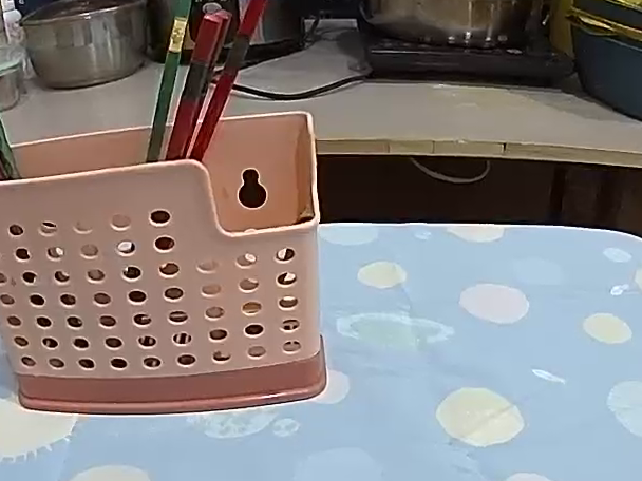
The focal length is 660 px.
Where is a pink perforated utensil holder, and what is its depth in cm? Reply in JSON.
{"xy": [138, 287], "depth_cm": 32.6}
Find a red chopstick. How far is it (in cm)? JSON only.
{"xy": [214, 20], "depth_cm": 23.2}
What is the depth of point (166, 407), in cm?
36.7
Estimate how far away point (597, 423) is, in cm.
31.7
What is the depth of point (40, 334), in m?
0.353
